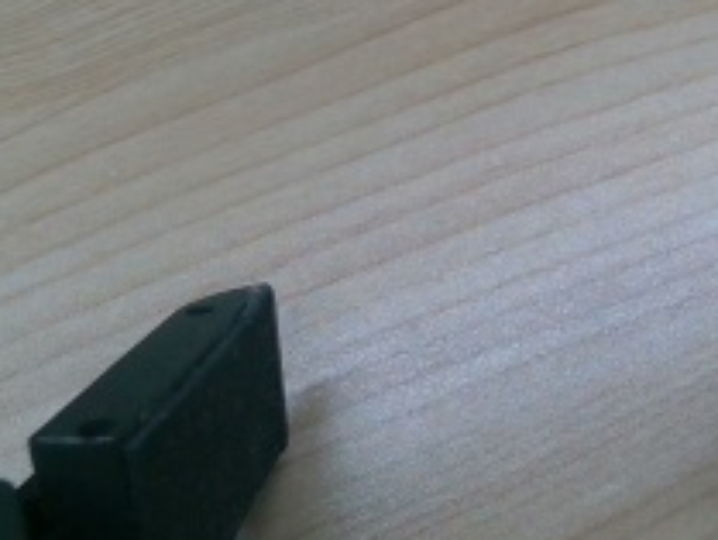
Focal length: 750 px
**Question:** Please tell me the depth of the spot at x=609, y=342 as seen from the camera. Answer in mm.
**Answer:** I'd say 107 millimetres.

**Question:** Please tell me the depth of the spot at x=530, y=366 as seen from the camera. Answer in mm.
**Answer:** I'd say 108 millimetres.

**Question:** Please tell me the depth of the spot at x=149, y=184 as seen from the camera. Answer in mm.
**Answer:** I'd say 134 millimetres.

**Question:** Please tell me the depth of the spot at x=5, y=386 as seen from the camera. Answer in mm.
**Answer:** I'd say 120 millimetres.

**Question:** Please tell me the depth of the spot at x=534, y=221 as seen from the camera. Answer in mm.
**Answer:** I'd say 119 millimetres.

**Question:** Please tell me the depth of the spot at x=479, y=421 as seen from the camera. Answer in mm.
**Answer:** I'd say 105 millimetres.

